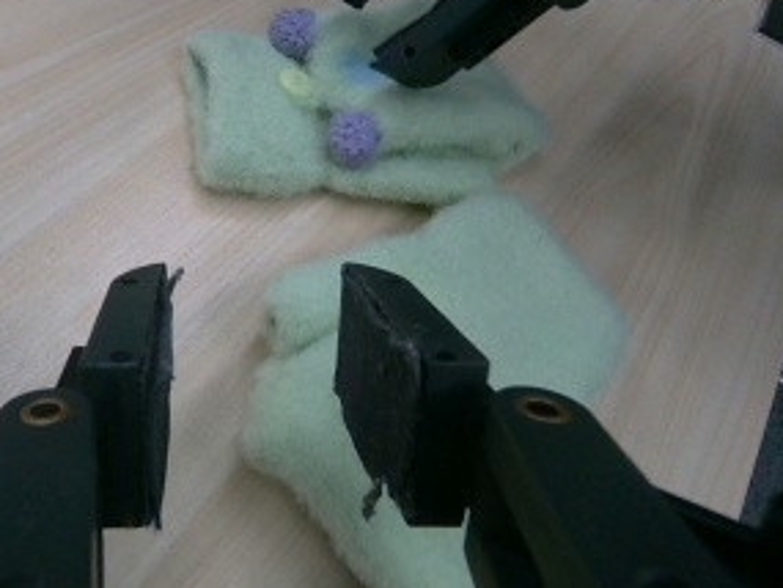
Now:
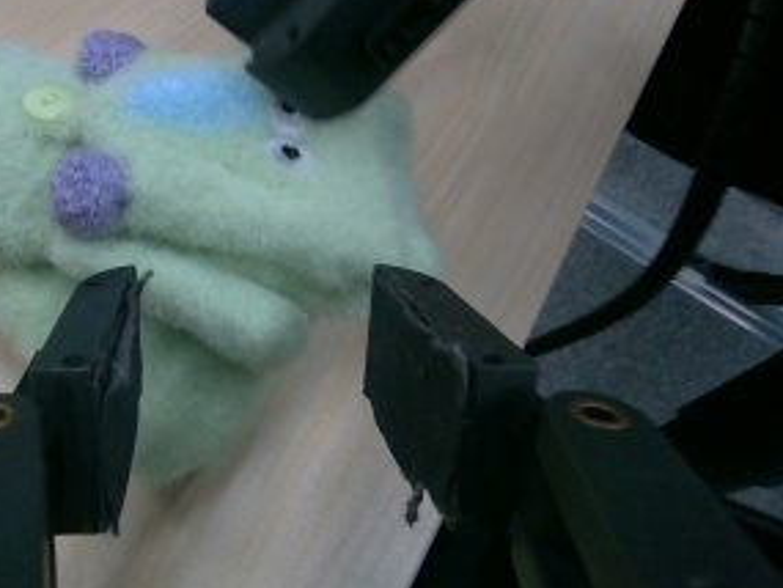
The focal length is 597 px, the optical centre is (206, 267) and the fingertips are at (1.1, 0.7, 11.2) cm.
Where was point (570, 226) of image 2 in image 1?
[772, 371]
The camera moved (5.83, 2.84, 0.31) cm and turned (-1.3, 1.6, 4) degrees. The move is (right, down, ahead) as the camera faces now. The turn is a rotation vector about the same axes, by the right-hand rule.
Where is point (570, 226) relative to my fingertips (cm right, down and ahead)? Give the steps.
Match in image 1: (772, 371)
Lens distortion: small
With the camera's turn undone = (772, 371) rotated by (1.3, -1.6, -4) degrees = (745, 317)
Parallax in x = 745 - 570 = 175 px
Pixels from centre = 745 - 206 = 539 px
Depth = (focal length · move right - pixels from centre · move ahead) / parallax = (597 · 5.83 - 539 · 0.31) / 175 = (3480.51 - 167.09) / 175 = 3313.42 / 175 = 18.9 cm
Right of the camera = (x - centre x) · depth / focal length = (570 - 206) · 18.9 / 597 = 11.5 cm
Down from the camera = (y - centre y) · depth / focal length = (226 - 267) · 18.9 / 597 = -1.3 cm
Offset = (right, down, depth) - fingertips = (11.5, -1.3, 18.9) - (1.1, 0.7, 11.2) = (10.4, -2.0, 7.7) cm
Would the fingertips close on that exact spot? no
